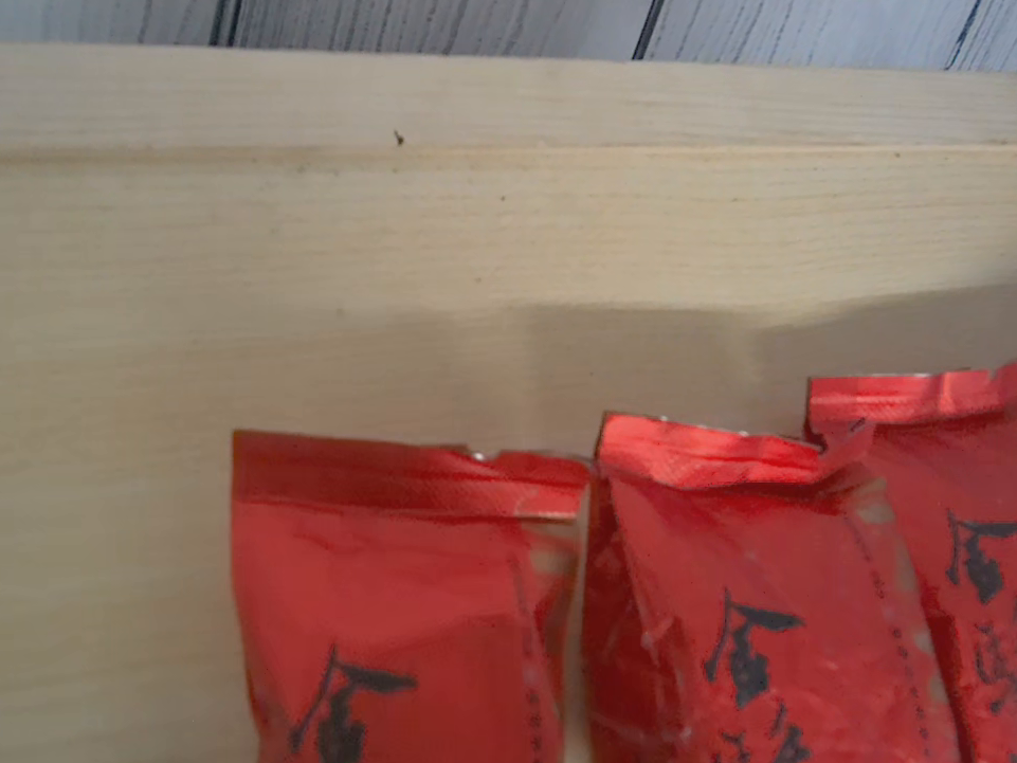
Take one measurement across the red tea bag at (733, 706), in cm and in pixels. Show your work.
True size ~ 5.3 cm
Endpoints: (592, 719), (942, 689)
Apparent size = sqrt((942 - 592)**2 + (719 - 689)**2) = 351 px
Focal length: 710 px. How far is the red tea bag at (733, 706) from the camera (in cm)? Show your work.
Depth = focal length * true size / apparent size = 710 * 5.3 / 351 = 10.7 cm
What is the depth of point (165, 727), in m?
0.105
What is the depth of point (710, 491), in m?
0.122
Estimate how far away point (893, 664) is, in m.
0.108
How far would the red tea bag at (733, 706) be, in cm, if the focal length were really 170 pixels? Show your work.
Depth = focal length * true size / apparent size = 170 * 5.3 / 351 = 2.6 cm
